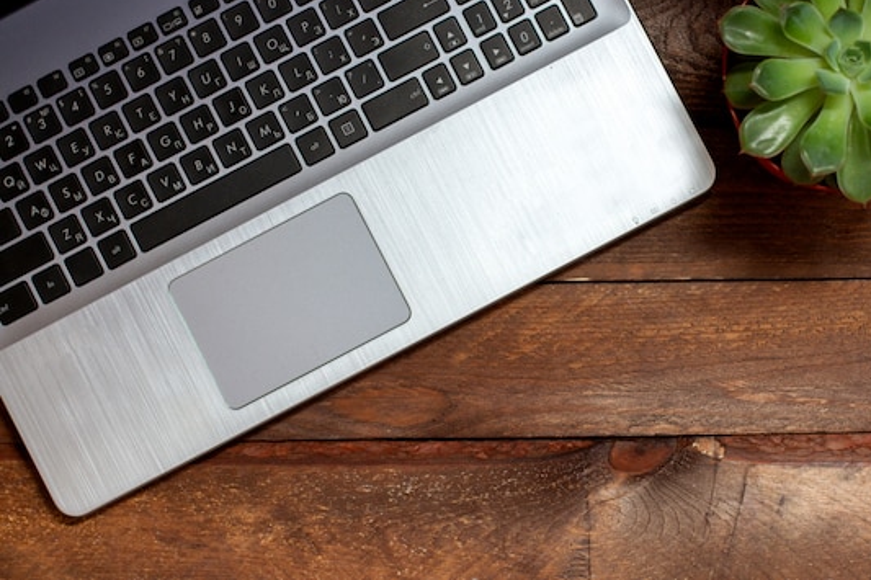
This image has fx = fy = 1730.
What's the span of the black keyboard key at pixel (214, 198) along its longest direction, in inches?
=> I'd guess 3.6 in.
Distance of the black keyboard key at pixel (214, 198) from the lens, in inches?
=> The black keyboard key at pixel (214, 198) sits about 34.9 in away.
